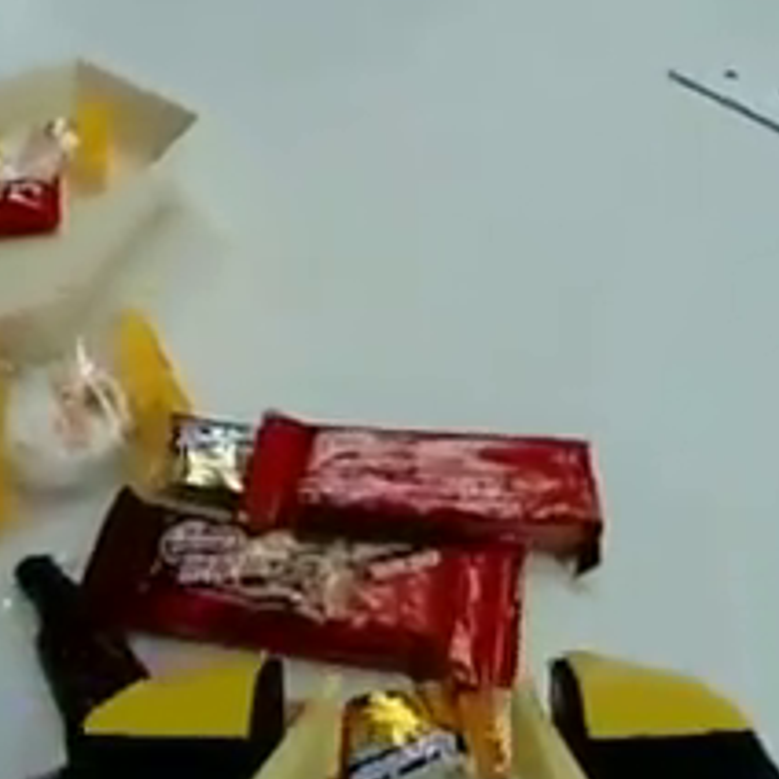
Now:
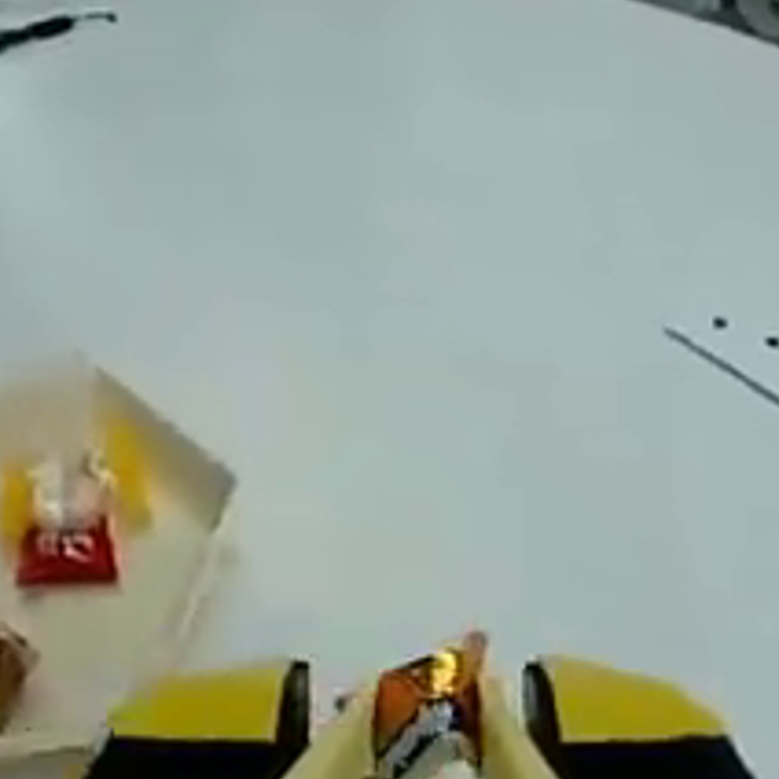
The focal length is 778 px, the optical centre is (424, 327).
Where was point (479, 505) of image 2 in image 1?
[460, 177]
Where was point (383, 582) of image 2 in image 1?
[344, 230]
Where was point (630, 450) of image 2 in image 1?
[629, 150]
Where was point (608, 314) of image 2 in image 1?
[613, 62]
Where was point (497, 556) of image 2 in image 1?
[475, 216]
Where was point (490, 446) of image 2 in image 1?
[477, 137]
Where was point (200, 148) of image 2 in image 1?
out of view
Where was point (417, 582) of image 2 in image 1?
[381, 231]
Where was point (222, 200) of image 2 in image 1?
out of view
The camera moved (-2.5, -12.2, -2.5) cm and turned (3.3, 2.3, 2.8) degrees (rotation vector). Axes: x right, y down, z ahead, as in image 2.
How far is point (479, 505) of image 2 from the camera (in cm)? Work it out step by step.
In image 1: (460, 177)
Lens distortion: small
With the camera's turn undone = (460, 177) rotated by (-3.3, -2.3, -2.8) degrees = (422, 222)
Disparity in y = 222 - 505 = -283 px
Pixels from centre = 222 - 327 = -105 px
Depth = (focal length × move down - pixels from centre × move ahead) / disparity = (778 × (-12.2) - (-105) × (-2.5)) / (-283) = (-9491.6 - 262.5) / (-283) = -9754.1 / (-283) = 34.5 cm
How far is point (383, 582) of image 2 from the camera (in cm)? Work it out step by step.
In image 1: (344, 230)
Lens distortion: too large to triangulate
Estimated depth ≈ 30.5 cm
